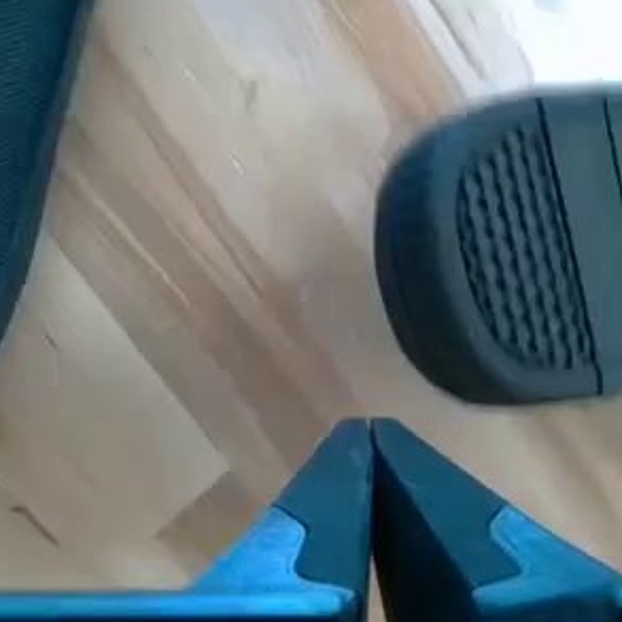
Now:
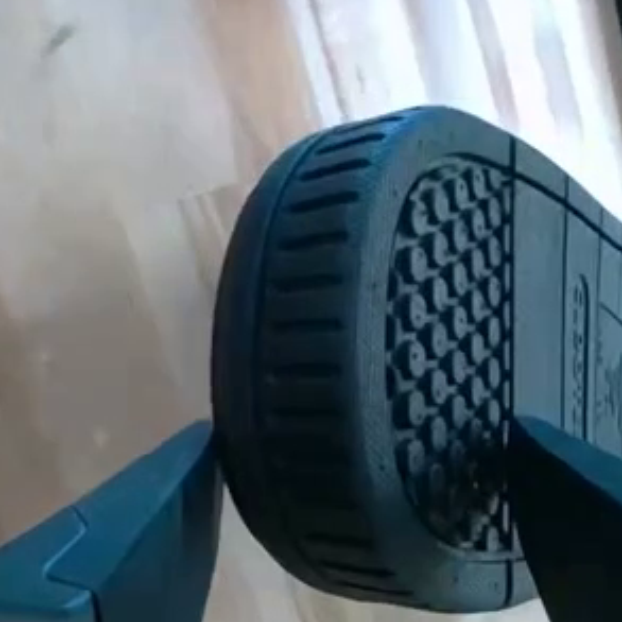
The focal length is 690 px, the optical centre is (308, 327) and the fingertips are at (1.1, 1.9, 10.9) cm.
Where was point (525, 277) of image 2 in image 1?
[571, 187]
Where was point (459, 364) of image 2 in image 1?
[524, 262]
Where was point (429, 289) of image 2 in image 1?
[490, 228]
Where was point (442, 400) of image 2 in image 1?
[514, 288]
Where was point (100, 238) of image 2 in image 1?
[316, 210]
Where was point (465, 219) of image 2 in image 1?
[510, 175]
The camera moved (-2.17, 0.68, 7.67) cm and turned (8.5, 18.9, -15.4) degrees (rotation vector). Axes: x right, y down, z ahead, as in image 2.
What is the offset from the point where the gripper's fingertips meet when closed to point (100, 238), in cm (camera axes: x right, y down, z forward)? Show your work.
Same point in image 1: (316, 210)
Lens distortion: small
With the camera's turn undone = (316, 210) rotated by (-8.5, -18.9, 15.4) degrees = (103, 285)
Shift in y = 285 − 238 = 47 px
Pixels from centre = 285 − 327 = -42 px
Depth = (focal length × move down − pixels from centre × move ahead) ÷ shift = (690 × 0.68 − (-42) × 7.67) ÷ 47 = (469.2 − (-322.14)) ÷ 47 = 791.34 ÷ 47 = 16.8 cm
Right of the camera = (x − centre x) × depth ÷ focal length = (100 − 308) × 16.8 ÷ 690 = -5.1 cm
Down from the camera = (y − centre y) × depth ÷ focal length = (238 − 327) × 16.8 ÷ 690 = -2.2 cm
Offset = (right, down, depth) − fingertips = (-5.1, -2.2, 16.8) − (1.1, 1.9, 10.9) = (-6.2, -4.1, 5.9) cm
Would closing now pinch that exact spot? no
